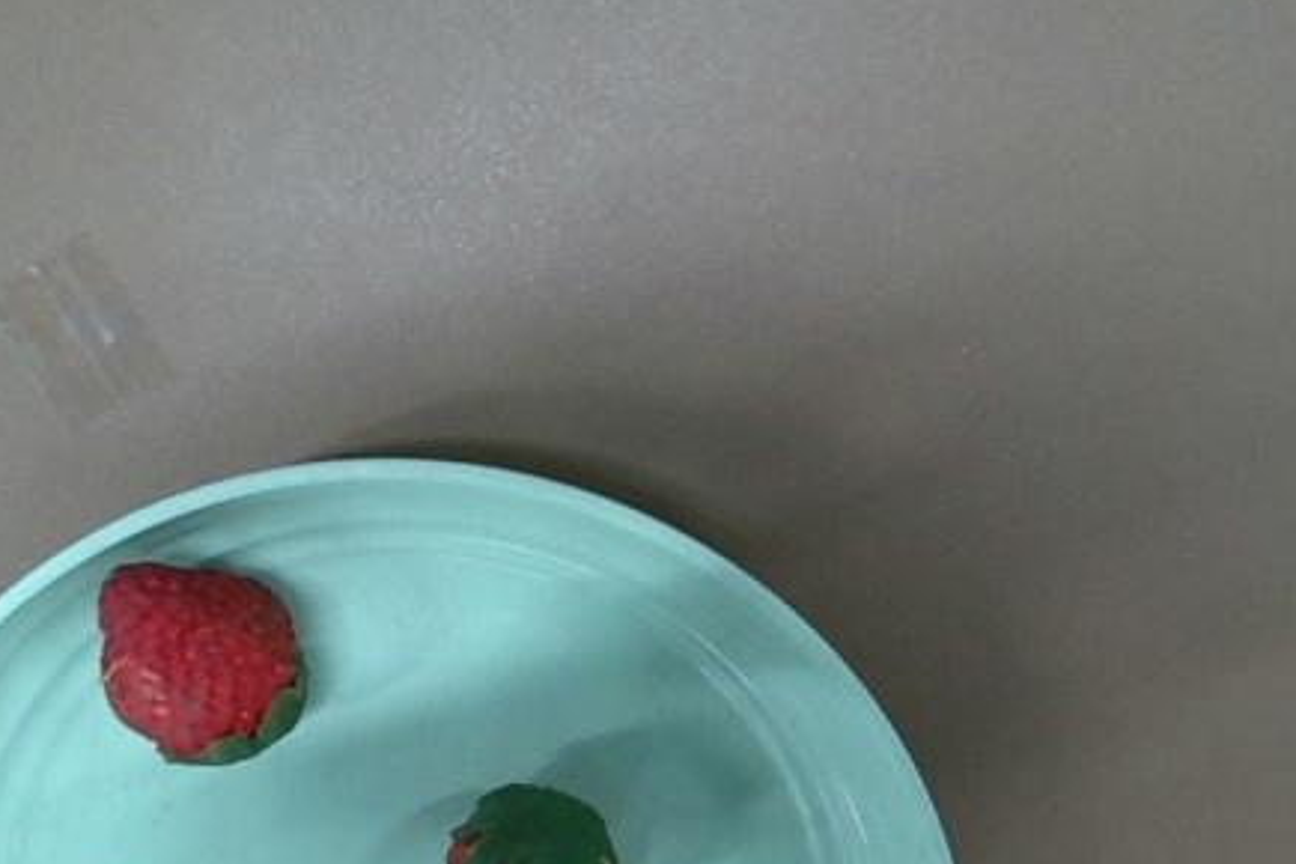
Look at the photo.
From this photo, how wide is the red strawberry at x=204, y=668?
1.2 in.
The plate at x=502, y=624 to the red strawberry at x=204, y=668, how far?
2.1 in.
